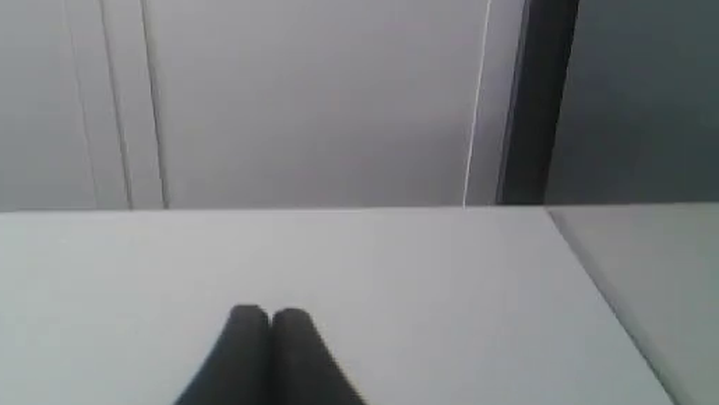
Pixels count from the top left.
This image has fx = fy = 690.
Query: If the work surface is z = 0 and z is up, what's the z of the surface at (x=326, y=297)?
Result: Its height is 0.0 inches.
